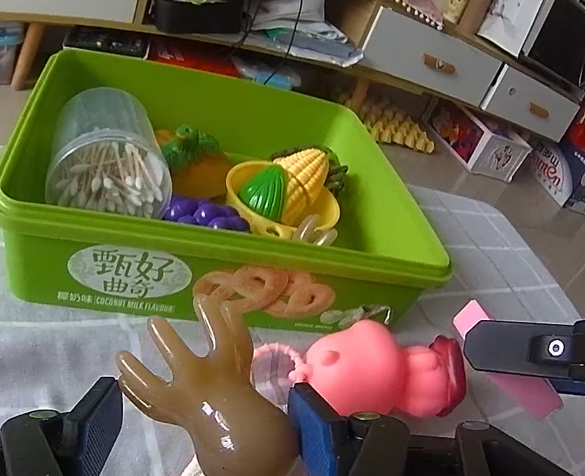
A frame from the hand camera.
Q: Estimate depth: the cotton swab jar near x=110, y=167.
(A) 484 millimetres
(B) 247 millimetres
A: B
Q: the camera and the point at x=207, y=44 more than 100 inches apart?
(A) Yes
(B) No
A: B
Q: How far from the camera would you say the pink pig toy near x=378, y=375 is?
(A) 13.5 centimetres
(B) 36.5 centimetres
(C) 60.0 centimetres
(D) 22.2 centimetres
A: D
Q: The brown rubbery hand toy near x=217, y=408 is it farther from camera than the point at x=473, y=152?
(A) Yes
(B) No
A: B
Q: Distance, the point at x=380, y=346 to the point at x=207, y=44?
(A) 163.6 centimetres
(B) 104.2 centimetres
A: B
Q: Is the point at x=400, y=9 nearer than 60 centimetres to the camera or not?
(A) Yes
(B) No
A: B
